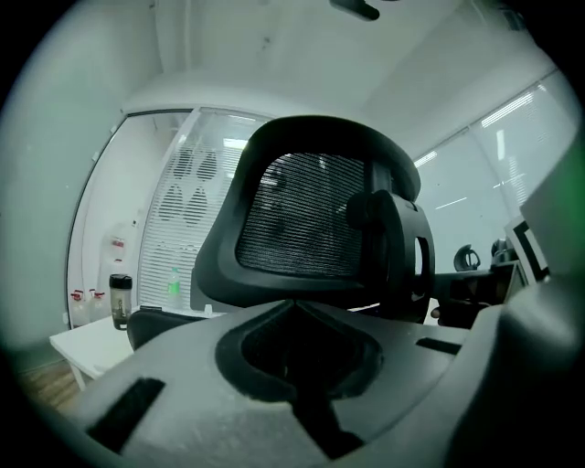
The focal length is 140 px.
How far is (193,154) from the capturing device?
85.2 centimetres

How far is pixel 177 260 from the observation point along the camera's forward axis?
0.69m

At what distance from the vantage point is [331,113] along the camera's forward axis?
4.946 feet

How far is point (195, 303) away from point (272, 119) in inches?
63.53

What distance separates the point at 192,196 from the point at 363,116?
2825mm

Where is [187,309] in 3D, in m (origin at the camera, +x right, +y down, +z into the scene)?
(-0.589, 0.429, 0.603)

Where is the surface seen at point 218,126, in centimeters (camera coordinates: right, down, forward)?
(-66.6, -94.6, 95.4)

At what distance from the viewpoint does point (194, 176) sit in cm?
83.2

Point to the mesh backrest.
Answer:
[311,215]

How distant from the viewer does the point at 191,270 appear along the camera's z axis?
0.71 meters

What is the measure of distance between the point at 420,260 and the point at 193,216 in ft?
7.48

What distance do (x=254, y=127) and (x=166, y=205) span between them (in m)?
0.99

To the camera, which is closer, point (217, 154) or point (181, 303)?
point (181, 303)

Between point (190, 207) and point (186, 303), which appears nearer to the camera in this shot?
point (186, 303)

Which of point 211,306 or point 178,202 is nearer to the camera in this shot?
point 211,306

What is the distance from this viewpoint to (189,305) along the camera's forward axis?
2.007ft

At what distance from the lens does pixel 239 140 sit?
1.00 meters

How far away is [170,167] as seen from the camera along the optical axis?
2.529 ft
